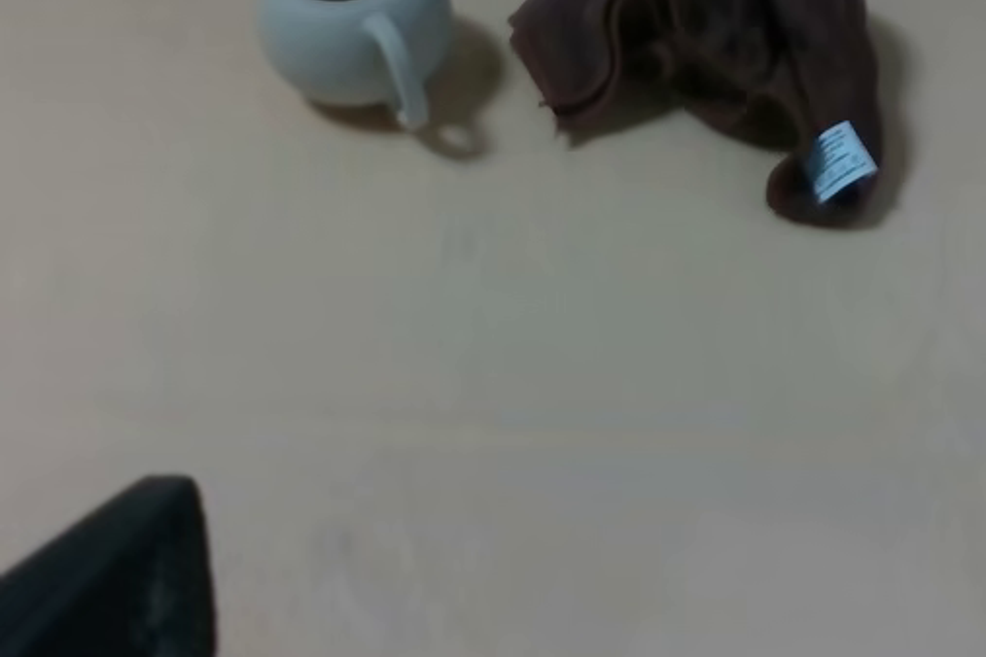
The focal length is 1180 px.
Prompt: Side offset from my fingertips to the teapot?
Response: It comes to 10.7 cm to the left.

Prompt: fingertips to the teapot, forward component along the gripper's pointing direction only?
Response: About 41.1 cm.

